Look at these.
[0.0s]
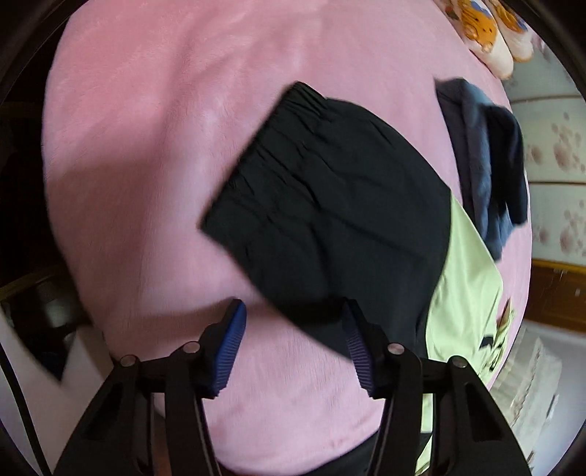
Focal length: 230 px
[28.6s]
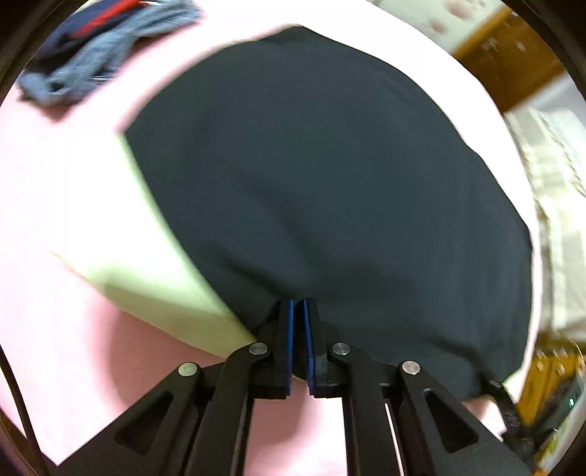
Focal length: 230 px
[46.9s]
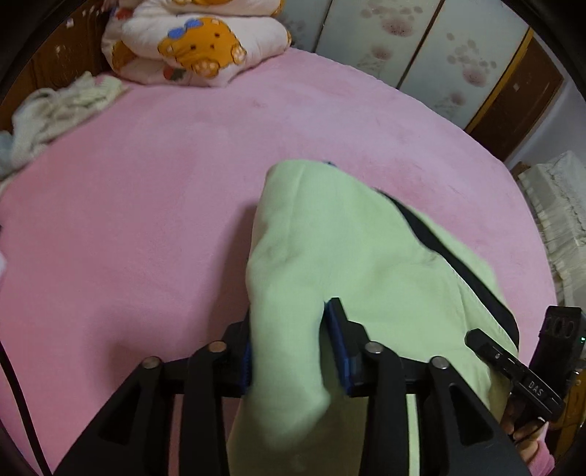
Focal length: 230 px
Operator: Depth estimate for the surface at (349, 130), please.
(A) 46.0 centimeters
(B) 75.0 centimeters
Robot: A
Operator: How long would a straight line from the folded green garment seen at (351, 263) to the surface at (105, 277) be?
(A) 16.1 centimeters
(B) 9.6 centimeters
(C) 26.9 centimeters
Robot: C
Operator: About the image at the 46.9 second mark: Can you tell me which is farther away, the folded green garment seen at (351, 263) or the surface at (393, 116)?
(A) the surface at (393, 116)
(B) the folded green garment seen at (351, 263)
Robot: A
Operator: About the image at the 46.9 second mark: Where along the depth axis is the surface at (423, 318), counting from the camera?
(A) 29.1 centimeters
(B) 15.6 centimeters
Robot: B
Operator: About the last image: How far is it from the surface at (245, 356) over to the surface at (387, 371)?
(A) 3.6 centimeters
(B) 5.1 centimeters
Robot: B
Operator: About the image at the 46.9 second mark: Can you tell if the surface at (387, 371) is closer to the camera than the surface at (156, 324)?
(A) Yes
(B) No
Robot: A
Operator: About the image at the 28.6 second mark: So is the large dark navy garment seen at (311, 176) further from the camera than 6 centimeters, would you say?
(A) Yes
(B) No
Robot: A
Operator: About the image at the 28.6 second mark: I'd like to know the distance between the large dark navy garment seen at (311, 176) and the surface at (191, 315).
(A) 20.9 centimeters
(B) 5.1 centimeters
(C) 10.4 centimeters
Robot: C
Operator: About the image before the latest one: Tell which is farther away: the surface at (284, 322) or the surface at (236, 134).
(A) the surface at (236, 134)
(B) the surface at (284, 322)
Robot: A
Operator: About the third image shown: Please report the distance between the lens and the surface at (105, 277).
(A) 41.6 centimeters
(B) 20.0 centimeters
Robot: B
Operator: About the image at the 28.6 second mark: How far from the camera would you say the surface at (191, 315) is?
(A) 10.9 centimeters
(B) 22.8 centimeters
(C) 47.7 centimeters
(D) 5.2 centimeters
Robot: A
